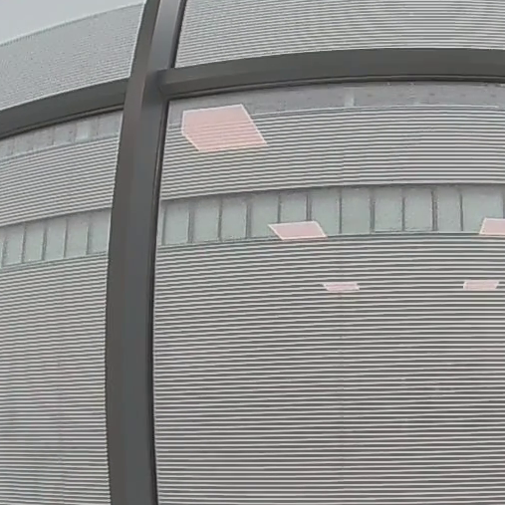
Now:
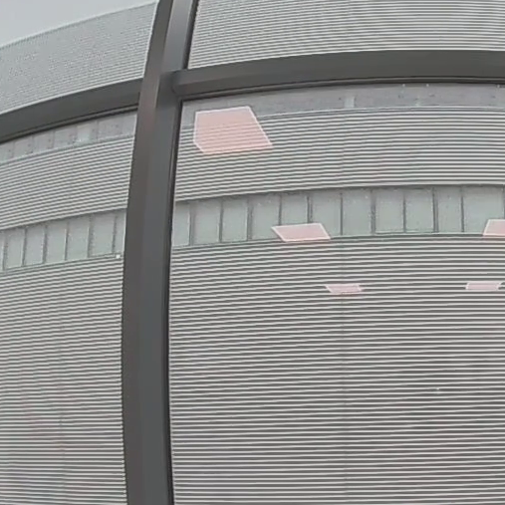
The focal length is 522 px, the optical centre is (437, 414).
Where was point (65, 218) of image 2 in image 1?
[63, 215]
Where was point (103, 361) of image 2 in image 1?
[94, 358]
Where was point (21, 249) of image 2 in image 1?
[20, 246]
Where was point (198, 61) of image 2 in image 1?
[185, 60]
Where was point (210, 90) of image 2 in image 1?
[197, 88]
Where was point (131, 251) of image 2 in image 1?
[116, 249]
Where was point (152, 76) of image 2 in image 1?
[139, 75]
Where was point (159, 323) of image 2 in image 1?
[149, 321]
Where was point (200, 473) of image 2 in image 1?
[191, 470]
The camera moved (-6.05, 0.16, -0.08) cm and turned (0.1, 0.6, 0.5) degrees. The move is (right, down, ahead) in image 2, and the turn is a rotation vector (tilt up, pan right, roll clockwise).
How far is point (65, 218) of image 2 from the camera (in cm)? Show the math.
In image 1: (63, 215)
Lens distortion: too large to triangulate
Depth ≈ 153.2 cm
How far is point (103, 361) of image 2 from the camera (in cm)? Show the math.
In image 1: (94, 358)
Lens distortion: too large to triangulate
Depth ≈ 155.4 cm
